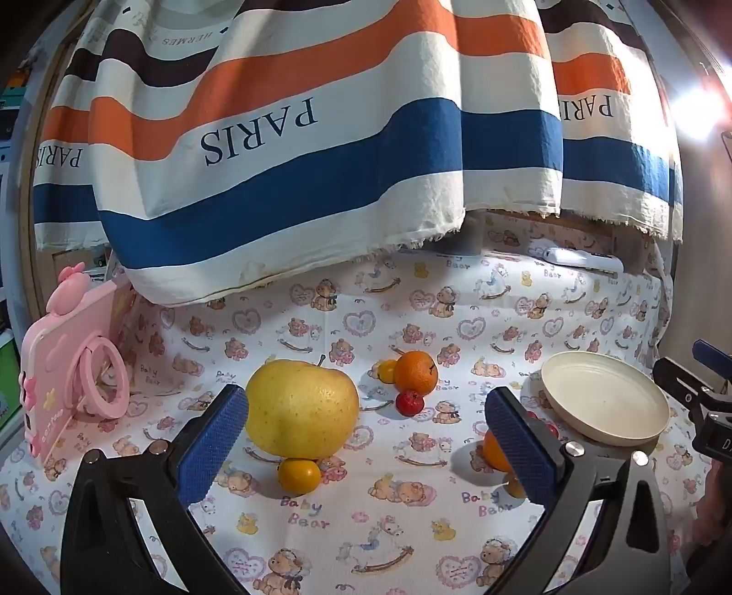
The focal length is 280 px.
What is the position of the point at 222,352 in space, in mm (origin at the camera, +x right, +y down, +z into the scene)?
(-178, 59, 317)

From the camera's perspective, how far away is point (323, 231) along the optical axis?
24.5 centimetres

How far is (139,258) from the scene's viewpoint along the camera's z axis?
0.222 metres

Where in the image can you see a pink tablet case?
(68,375)

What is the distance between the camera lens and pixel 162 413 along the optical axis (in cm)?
23.8

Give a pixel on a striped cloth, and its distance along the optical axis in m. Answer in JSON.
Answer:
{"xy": [293, 137], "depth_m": 0.227}

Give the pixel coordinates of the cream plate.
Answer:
[603, 403]

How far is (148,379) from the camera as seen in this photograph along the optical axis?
0.301m

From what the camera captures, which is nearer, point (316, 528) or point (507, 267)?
point (316, 528)

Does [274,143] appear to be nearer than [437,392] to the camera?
Yes

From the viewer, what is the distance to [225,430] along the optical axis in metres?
0.084

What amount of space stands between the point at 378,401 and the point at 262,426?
0.143 m

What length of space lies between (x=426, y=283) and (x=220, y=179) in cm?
24.3

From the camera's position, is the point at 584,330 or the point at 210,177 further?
the point at 584,330

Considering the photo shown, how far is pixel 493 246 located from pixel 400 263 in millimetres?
179

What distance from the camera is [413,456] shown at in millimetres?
211

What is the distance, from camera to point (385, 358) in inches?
13.09

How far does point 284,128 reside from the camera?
0.226 m

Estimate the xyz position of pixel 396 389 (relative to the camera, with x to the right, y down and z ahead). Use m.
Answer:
(0.035, 0.091, 0.292)

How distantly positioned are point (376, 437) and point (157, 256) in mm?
280

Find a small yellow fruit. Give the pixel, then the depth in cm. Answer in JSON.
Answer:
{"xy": [387, 370], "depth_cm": 31.2}

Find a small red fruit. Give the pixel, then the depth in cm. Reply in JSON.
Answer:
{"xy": [409, 403], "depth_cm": 25.5}

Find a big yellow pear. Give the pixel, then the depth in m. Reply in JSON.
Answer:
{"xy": [301, 409], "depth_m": 0.175}
